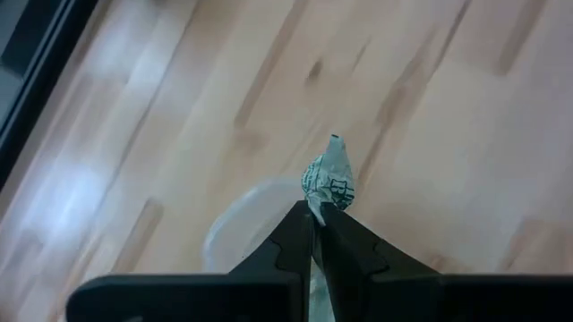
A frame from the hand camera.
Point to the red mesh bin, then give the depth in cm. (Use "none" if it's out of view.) none
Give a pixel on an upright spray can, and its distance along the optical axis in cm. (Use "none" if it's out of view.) none
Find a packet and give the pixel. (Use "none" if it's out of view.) <330, 179>
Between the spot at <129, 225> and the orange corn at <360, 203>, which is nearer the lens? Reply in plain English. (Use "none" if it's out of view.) none
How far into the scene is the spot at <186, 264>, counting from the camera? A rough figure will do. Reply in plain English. Depth: 24 cm.
